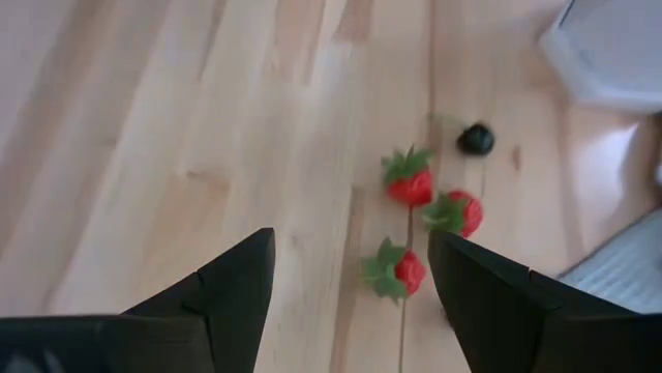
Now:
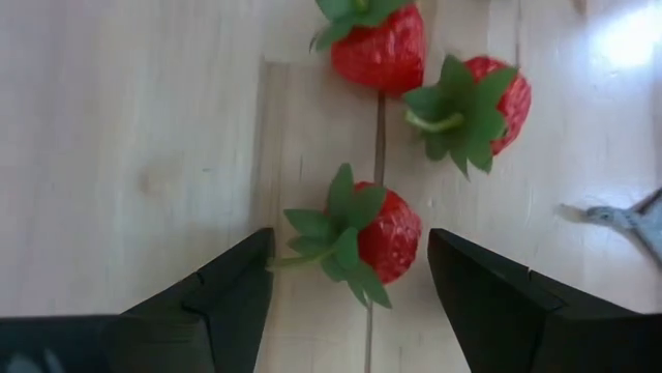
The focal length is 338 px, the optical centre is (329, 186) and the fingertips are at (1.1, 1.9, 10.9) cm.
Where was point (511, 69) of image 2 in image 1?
[471, 198]
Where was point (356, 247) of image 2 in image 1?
[393, 272]
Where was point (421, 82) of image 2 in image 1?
[429, 201]
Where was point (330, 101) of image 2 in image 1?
[386, 207]
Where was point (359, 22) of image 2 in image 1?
[401, 176]
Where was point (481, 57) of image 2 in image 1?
[457, 191]
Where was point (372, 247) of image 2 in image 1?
[401, 272]
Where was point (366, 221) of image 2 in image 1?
[398, 261]
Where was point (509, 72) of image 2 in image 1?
[469, 199]
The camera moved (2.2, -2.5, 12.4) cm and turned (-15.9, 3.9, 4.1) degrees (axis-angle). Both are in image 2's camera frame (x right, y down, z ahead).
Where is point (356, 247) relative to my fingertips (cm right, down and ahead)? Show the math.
In image 1: (393, 272)
Lens distortion: small
Without the rotation = (393, 272) rotated by (15.9, -3.9, -4.1) degrees = (370, 172)
Parallax in y = 172 - 247 = -75 px
Pixels from centre = 172 - 186 = -14 px
Depth = (focal length × move down - pixels from centre × move ahead) / parallax = (338 × (-2.5) - (-14) × 12.4) / (-75) = (-845 - (-173.6)) / (-75) = -671.4 / (-75) = 9.0 cm
Right of the camera = (x - centre x) × depth / focal length = (356 - 329) × 9.0 / 338 = 0.7 cm
Down from the camera = (y - centre y) × depth / focal length = (247 - 186) × 9.0 / 338 = 1.6 cm
Offset = (right, down, depth) - fingertips = (0.7, 1.6, 9.0) - (1.1, 1.9, 10.9) = (-0.4, -0.3, -1.9) cm
Is that point where the fingertips would close? yes
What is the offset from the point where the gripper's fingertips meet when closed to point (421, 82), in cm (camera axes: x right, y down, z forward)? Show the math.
In image 1: (429, 201)
Lens distortion: small, but the point shifts too little to triangulate reliably
Depth ≈ 11.4 cm
Right of the camera = (x - centre x) × depth / focal length = (421 - 329) × 11.4 / 338 = 3.1 cm
Down from the camera = (y - centre y) × depth / focal length = (82 - 186) × 11.4 / 338 = -3.5 cm
Offset = (right, down, depth) - fingertips = (3.1, -3.5, 11.4) - (1.1, 1.9, 10.9) = (2.0, -5.4, 0.5) cm
Is that point where the fingertips would close? no
